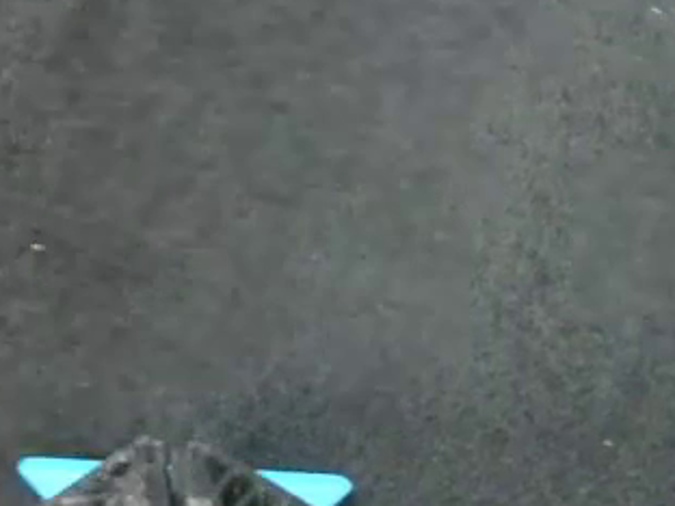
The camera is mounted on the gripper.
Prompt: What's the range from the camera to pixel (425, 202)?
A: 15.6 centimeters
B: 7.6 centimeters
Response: A

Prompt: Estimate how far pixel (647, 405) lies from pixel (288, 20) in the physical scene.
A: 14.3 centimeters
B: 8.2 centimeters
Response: B

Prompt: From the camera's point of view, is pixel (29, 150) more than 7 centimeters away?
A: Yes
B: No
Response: A

